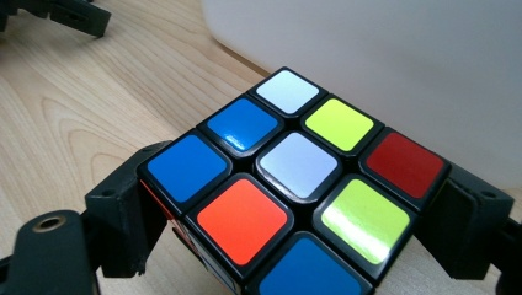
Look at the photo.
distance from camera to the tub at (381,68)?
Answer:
approximately 121mm
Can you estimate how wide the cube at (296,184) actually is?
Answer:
approximately 18mm
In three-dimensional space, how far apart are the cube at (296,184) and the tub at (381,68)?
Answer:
approximately 83mm
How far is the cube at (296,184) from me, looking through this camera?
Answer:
approximately 69mm
